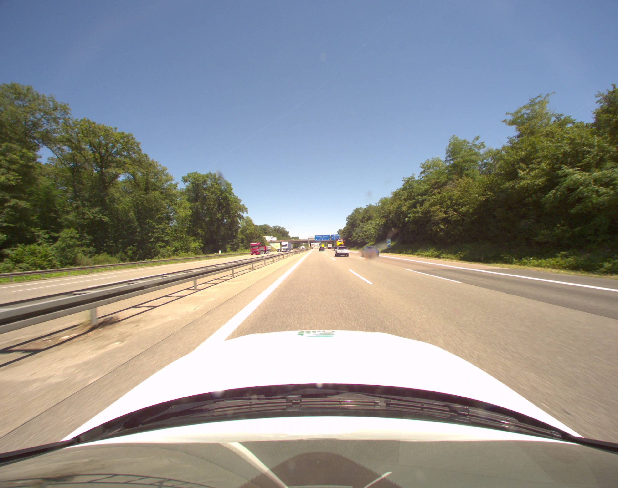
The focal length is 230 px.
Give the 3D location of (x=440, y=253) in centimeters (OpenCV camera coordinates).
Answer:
(1563, 132, 2830)

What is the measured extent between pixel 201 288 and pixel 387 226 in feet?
182

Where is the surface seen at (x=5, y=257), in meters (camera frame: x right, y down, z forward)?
(-45.20, 2.19, 33.95)

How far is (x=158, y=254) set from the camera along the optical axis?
179 ft

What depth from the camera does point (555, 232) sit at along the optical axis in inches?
622

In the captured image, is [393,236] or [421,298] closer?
[421,298]

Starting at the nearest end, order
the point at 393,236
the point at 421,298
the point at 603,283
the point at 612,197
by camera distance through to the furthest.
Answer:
the point at 421,298
the point at 603,283
the point at 612,197
the point at 393,236

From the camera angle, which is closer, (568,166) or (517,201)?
(568,166)

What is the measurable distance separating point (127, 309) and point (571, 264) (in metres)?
21.3

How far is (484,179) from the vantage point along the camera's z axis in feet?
81.5

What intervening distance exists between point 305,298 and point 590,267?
1608 cm

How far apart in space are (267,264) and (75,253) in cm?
3748

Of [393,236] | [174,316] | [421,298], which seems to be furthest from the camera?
[393,236]

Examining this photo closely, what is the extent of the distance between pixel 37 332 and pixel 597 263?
867 inches

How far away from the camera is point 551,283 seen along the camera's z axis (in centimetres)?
894

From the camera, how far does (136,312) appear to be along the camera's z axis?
5980 millimetres

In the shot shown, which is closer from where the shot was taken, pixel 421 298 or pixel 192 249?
pixel 421 298

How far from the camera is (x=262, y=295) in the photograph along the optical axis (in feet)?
24.8

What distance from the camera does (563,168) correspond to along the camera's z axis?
1567 cm

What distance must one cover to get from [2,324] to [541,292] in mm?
12199

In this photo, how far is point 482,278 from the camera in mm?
10631

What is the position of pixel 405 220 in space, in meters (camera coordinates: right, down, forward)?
(17.67, -4.28, 44.42)

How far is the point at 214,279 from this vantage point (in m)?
11.8
